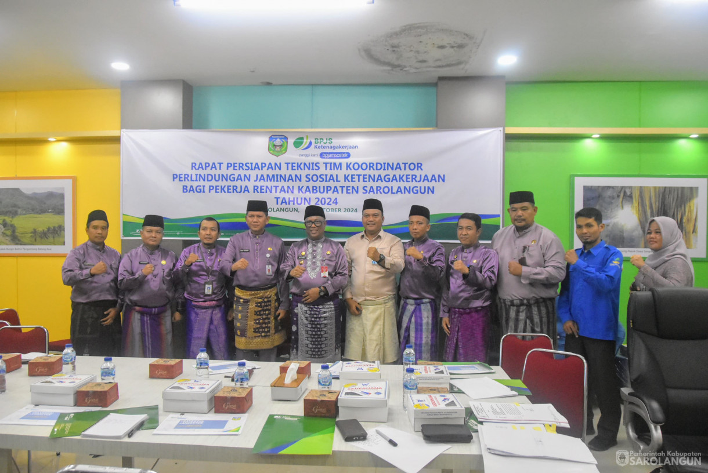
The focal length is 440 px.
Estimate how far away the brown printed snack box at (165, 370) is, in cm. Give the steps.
Edge pixels: (149, 368), (182, 369)
Actual size ≈ 18.1 cm
Size in pixels = √((182 - 149)² + (369 - 368)²) = 33 px
Depth = focal length · actual size / size in pixels = 440 · 18.1 / 33 = 241.3 cm
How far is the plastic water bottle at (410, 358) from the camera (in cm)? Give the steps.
Edge pixels: (407, 344), (410, 366)
Actual size ≈ 12.0 cm
Size in pixels = √((410 - 407)² + (366 - 344)²) = 22 px
Depth = focal length · actual size / size in pixels = 440 · 12.0 / 22 = 240.0 cm
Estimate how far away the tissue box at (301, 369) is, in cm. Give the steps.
Edge pixels: (279, 367), (311, 368)
Actual size ≈ 16.6 cm
Size in pixels = √((311 - 279)² + (368 - 367)²) = 32 px
Depth = focal length · actual size / size in pixels = 440 · 16.6 / 32 = 228.3 cm
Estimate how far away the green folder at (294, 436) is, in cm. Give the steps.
Edge pixels: (260, 433), (334, 435)
Actual size ≈ 28.0 cm
Size in pixels = √((334 - 260)² + (435 - 433)²) = 74 px
Depth = focal length · actual size / size in pixels = 440 · 28.0 / 74 = 166.5 cm
